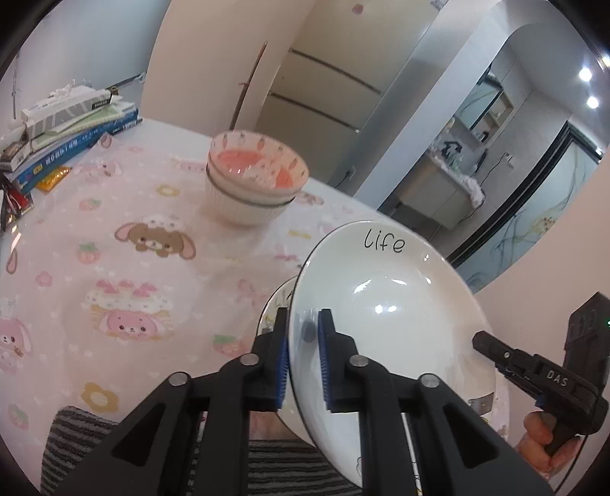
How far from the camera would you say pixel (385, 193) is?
Somewhere near 152.8 cm.
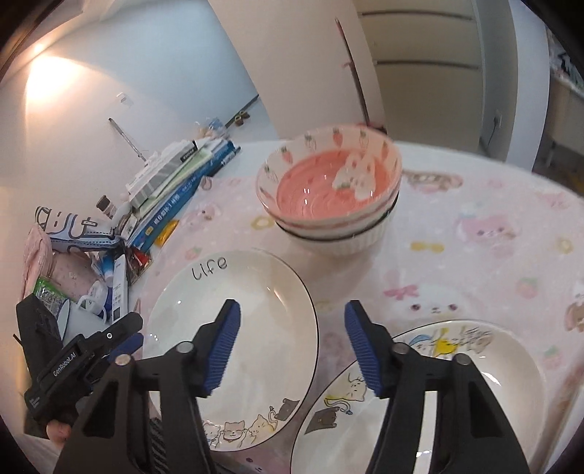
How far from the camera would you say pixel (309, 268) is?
Somewhere near 22.6 cm.
